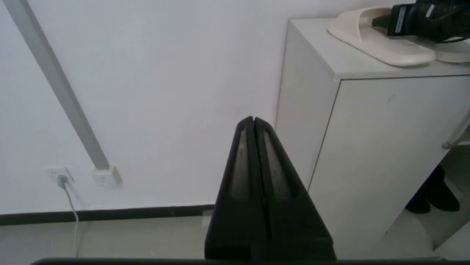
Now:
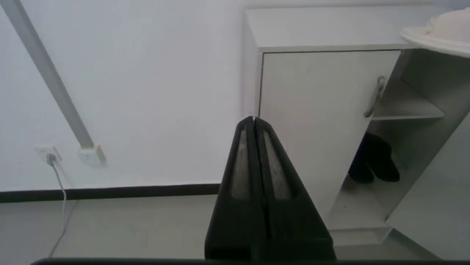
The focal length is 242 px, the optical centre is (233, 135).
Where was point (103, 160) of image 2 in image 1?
[118, 181]
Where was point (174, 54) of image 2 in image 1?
[203, 68]
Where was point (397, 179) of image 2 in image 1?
[457, 209]
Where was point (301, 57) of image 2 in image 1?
[386, 83]
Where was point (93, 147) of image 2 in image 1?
[109, 168]
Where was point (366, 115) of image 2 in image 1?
[445, 147]
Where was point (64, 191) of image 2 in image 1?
[76, 213]
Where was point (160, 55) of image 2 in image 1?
[187, 70]
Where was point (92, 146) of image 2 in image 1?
[107, 167]
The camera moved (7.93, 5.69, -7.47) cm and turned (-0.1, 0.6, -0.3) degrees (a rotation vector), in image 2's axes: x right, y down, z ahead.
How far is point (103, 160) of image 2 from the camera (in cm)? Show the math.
Same point in image 1: (118, 181)
Lens distortion: small
Corrected for the turn = (118, 181) rotated by (0.1, -0.6, 0.3) degrees = (115, 180)
Disparity in y = 180 - 160 = 20 px
Pixels from centre = 180 - 135 = 45 px
Depth = (focal length * move down - pixels from centre * move ahead) / disparity = (242 * 5.69 - 45 * (-7.47)) / 20 = (1376.98 - (-336.15)) / 20 = 1713.13 / 20 = 85.7 cm
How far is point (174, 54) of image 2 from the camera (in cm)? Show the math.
Same point in image 1: (203, 68)
Lens distortion: small
Corrected for the turn = (203, 68) rotated by (0.1, -0.6, 0.3) degrees = (201, 67)
Disparity in x = 201 - 174 = 27 px
Pixels from centre = 201 - 233 = -32 px
Depth = (focal length * move right - pixels from centre * move ahead) / disparity = (242 * 7.93 - (-32) * (-7.47)) / 27 = (1919.06 - 239.04) / 27 = 1680.02 / 27 = 62.2 cm
